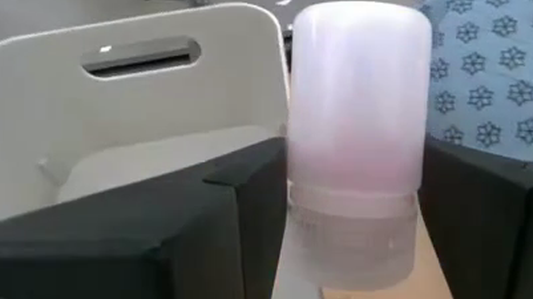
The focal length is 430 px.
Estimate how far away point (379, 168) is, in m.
0.089
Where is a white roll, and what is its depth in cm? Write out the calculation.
Location: (358, 129)
Endpoints: (347, 288), (364, 2)
Span in the image = sqrt((364 - 347)**2 + (288 - 2)**2) = 287 px
Actual span ~ 6.0 cm
Distance = focal length * actual span / span in the image = 430 * 6.0 / 287 = 9.0 cm
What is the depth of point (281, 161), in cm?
9.0
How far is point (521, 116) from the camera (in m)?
0.166
